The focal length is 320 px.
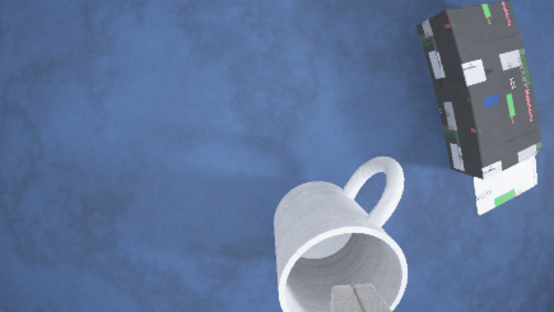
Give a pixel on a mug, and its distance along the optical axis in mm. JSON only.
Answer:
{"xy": [338, 254], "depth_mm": 251}

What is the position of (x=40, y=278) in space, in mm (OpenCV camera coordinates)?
(-245, 132, 257)

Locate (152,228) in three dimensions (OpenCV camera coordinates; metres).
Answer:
(-0.104, 0.062, 0.252)

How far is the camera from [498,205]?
0.262m

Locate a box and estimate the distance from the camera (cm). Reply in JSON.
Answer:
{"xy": [482, 88], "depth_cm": 19.6}

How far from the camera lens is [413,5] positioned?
0.769 ft

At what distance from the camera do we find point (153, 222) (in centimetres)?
25.2

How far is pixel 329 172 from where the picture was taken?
251mm

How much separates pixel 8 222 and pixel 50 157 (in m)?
0.101

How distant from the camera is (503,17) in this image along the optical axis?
0.619 feet

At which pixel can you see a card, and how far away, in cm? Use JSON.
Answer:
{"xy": [504, 185], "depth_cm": 25.8}

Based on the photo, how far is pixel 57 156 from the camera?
241mm

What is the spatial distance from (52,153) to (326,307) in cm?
25.6

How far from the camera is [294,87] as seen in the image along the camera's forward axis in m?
0.241

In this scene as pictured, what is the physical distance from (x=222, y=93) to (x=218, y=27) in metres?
0.052

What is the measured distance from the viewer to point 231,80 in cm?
23.9

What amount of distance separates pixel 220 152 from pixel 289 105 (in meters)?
0.064
